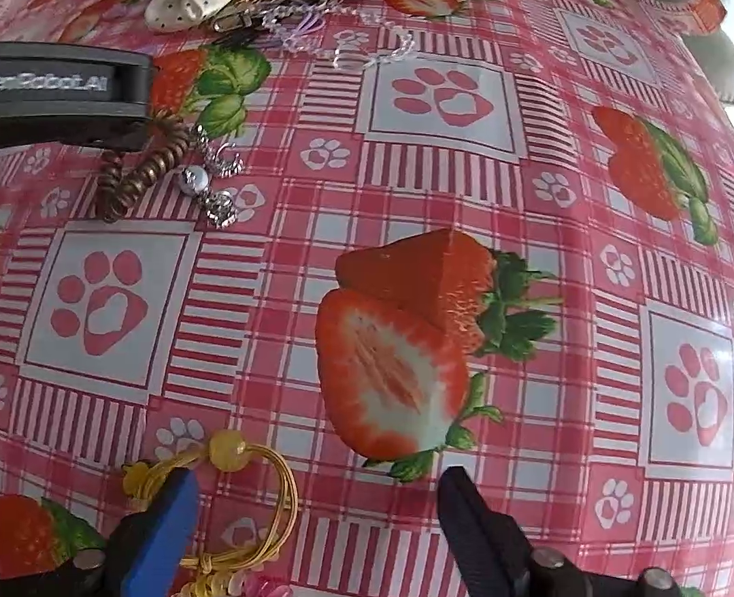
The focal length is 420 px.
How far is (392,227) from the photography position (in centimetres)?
15.5

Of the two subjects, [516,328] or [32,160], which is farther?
[32,160]

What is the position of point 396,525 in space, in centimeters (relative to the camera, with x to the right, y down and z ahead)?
(1.1, 7.0, 11.6)

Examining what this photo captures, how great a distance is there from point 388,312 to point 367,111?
97 mm

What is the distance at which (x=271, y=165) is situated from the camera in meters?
0.164

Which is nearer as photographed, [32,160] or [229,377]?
[229,377]

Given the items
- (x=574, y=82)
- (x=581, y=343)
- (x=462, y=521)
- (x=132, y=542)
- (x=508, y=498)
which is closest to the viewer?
(x=132, y=542)

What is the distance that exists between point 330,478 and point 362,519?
0.055 ft

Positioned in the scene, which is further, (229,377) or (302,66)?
(302,66)

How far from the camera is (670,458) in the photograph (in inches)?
5.02

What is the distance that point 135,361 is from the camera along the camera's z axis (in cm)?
13.2

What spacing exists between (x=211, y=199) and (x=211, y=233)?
0.045 ft

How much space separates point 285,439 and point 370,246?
0.241ft

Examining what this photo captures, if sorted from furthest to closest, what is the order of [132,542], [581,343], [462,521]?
[581,343], [462,521], [132,542]

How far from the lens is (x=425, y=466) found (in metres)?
0.124

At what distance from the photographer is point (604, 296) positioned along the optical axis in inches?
5.87

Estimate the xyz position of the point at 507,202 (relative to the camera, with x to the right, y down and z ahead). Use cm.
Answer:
(5.8, -4.0, 16.2)

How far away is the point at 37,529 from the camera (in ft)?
0.344

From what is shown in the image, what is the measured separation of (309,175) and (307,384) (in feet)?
0.273

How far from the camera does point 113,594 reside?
5.2cm

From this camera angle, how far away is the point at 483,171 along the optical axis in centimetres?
16.7

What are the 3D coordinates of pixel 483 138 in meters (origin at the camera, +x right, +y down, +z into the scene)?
(0.053, -0.073, 0.174)

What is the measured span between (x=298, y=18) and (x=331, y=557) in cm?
26.2
